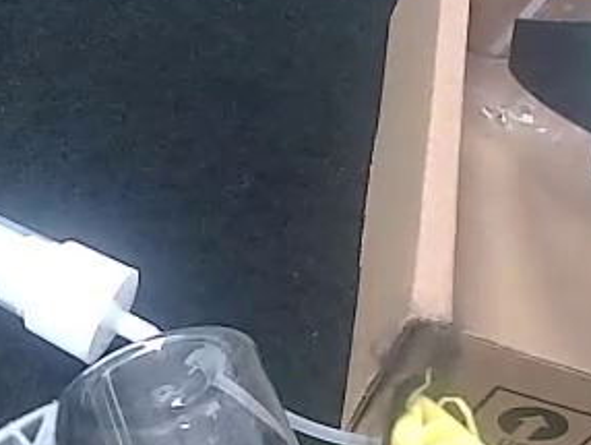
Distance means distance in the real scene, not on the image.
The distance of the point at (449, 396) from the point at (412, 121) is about 7.3 cm.
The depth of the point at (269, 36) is 30.5 cm.
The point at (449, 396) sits 19.4 cm from the camera.
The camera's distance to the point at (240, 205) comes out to 25.8 cm.
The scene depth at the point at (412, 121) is 23.6 cm.
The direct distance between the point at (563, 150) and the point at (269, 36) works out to 9.7 cm.
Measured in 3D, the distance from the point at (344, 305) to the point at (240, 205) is 4.0 cm.
